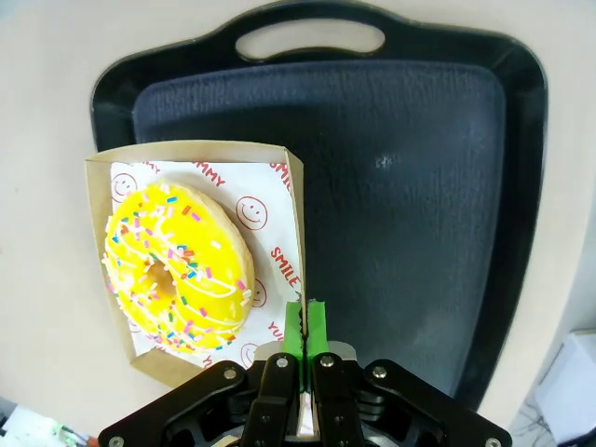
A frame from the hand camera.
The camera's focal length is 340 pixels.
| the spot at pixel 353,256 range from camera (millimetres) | 228 |
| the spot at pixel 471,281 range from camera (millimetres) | 229 |
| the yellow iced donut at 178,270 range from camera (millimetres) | 144 |
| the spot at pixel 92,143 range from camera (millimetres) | 215 |
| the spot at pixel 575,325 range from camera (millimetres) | 1231 |
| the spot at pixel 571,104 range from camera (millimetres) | 173 |
